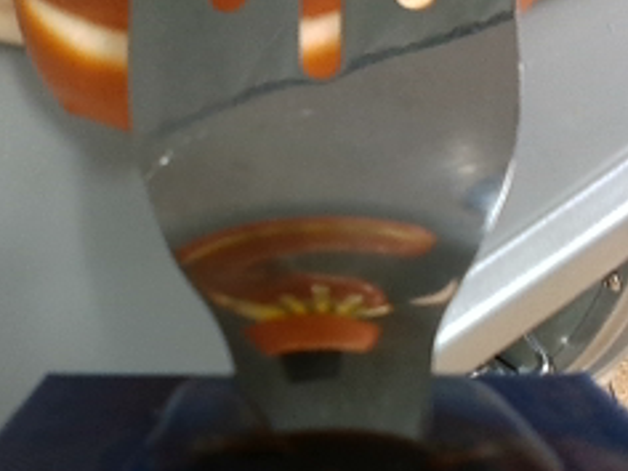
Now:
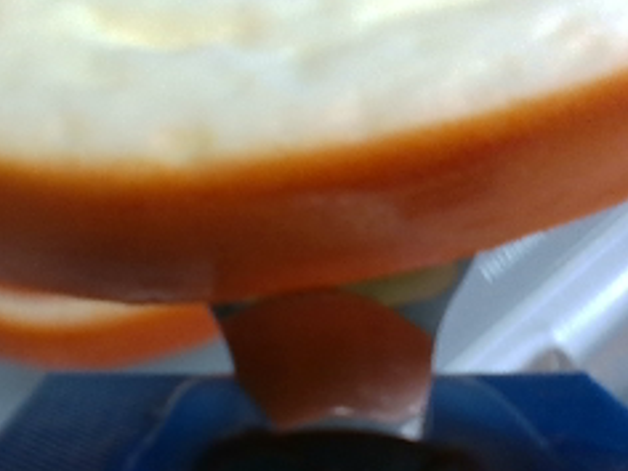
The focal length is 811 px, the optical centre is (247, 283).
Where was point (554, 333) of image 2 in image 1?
out of view
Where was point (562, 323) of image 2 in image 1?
out of view
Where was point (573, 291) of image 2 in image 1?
out of view
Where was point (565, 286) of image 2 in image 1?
out of view
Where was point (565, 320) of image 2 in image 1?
out of view
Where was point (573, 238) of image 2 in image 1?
out of view
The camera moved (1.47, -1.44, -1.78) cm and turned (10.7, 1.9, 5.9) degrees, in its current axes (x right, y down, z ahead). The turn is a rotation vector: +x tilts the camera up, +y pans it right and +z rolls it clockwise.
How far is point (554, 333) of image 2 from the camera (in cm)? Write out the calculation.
Match in image 1: out of view, so can't triangulate
Depth ≈ 18.3 cm
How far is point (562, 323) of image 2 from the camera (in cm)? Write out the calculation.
Match in image 1: out of view, so can't triangulate
Depth ≈ 18.3 cm
